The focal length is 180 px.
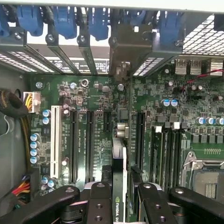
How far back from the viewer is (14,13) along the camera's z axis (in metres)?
0.110

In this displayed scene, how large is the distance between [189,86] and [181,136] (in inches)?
2.43

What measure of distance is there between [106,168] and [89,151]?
9.0 centimetres

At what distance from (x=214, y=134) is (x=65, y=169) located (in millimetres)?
194

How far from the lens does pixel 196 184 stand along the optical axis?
232mm

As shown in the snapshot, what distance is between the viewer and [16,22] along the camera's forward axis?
11.3cm

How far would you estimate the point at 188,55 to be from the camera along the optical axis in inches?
7.54

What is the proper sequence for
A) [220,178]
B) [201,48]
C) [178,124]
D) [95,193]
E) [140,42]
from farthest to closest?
[220,178] > [178,124] > [201,48] > [140,42] > [95,193]

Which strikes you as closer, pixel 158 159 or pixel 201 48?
pixel 201 48

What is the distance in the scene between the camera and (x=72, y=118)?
8.72 inches

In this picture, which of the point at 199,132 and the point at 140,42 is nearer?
the point at 140,42

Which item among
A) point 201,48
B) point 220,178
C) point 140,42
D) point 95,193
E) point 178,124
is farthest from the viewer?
point 220,178

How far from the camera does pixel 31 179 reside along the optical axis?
0.205 m

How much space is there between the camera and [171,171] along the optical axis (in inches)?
9.13

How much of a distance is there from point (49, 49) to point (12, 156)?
0.436ft

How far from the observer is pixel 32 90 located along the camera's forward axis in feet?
0.741

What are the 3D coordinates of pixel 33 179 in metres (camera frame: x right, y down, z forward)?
(-0.091, 0.079, 0.211)

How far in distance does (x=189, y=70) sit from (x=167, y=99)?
0.137ft

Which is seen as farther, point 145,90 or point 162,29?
point 145,90

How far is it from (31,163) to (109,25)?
188 mm

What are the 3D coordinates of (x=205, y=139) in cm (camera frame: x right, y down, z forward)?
(11.6, 3.4, 22.6)

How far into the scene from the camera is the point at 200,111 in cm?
23.1

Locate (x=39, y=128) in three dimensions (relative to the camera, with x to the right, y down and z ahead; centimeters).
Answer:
(-9.0, 2.1, 22.6)
